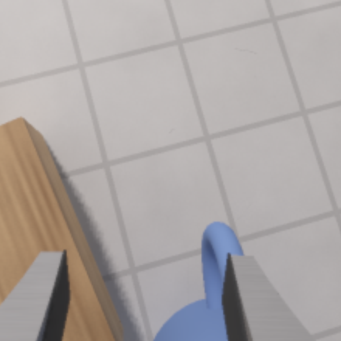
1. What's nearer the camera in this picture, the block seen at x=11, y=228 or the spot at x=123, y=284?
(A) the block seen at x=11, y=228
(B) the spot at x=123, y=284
A
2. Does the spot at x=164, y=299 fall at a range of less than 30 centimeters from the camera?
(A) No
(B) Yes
B
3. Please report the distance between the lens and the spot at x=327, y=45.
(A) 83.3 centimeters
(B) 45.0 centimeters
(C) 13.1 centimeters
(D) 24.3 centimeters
D
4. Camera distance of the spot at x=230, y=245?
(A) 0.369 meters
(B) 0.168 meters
B
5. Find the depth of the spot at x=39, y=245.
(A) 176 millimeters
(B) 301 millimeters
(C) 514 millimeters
A
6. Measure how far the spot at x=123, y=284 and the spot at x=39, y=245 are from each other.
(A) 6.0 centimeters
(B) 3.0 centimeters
A
